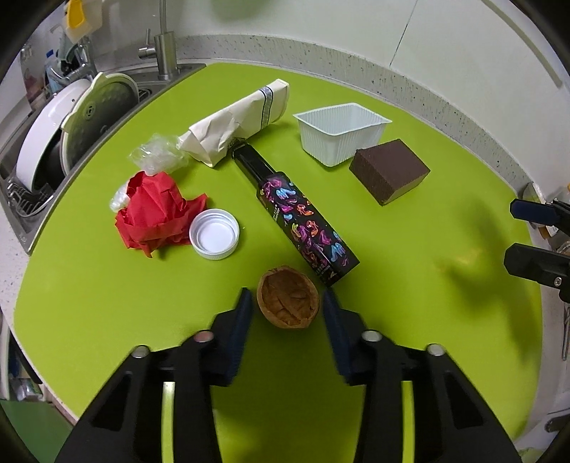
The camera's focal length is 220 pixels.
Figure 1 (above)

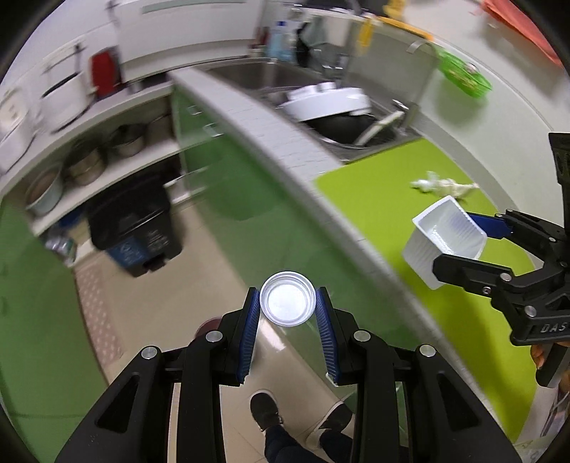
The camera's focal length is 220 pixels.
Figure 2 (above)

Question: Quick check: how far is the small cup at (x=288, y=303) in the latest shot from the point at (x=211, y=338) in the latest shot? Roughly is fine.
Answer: About 2 in apart.

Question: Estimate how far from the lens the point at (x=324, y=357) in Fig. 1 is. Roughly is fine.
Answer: The depth is 5 in.

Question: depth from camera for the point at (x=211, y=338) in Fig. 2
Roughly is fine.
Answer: Depth: 3 in.

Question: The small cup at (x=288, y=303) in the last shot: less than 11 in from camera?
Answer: Yep

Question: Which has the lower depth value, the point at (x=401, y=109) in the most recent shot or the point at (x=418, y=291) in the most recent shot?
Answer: The nearer one is the point at (x=418, y=291) in the most recent shot.

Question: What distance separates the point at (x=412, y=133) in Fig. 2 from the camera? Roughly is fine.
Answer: 20 in, roughly.

